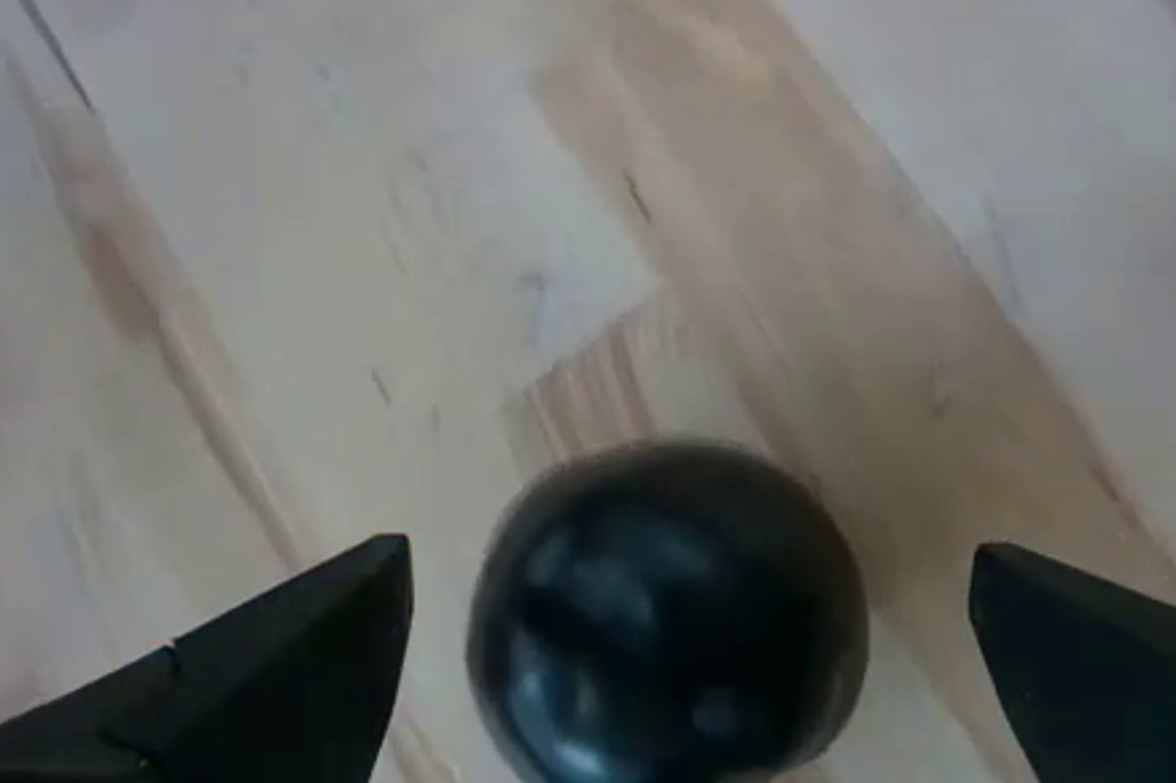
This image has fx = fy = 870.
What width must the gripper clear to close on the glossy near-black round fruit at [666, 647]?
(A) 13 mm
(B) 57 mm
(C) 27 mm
(B) 57 mm
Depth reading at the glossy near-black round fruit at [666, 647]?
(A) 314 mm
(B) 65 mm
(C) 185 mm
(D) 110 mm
(D) 110 mm
